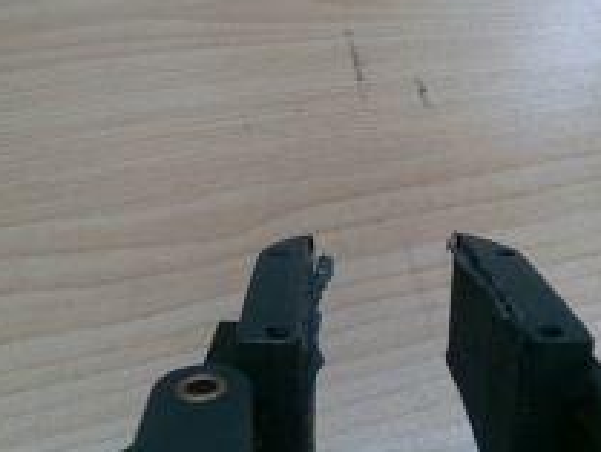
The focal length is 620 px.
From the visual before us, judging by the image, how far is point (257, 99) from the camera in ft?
0.739

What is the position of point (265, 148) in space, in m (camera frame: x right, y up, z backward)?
(-0.011, 0.026, -0.211)

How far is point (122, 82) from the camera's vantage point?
0.234 metres

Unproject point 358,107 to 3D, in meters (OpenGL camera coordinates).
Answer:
(0.020, 0.041, -0.220)

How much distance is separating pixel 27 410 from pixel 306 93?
13.7cm

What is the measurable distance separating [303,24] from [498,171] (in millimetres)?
100

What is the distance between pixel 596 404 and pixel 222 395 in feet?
0.139

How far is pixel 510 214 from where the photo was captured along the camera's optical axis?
0.191 m

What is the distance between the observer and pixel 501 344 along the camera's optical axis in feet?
0.261

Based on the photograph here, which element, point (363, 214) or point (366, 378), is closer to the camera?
point (366, 378)

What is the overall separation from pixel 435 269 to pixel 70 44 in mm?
168

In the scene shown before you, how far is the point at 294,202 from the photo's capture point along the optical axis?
0.647ft

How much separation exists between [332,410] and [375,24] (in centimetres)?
15.6

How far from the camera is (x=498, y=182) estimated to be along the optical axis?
0.649 ft

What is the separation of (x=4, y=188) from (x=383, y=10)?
15.7cm

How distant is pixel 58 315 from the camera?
178 millimetres

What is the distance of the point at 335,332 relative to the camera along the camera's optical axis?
0.170 meters

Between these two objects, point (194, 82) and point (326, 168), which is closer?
point (326, 168)

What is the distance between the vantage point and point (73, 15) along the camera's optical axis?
260 millimetres

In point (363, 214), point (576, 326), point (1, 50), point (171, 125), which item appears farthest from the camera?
point (1, 50)

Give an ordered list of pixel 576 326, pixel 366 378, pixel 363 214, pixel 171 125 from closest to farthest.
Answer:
pixel 576 326
pixel 366 378
pixel 363 214
pixel 171 125

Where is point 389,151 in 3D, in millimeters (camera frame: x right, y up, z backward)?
(30, 25, -208)

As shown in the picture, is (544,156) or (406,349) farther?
(544,156)
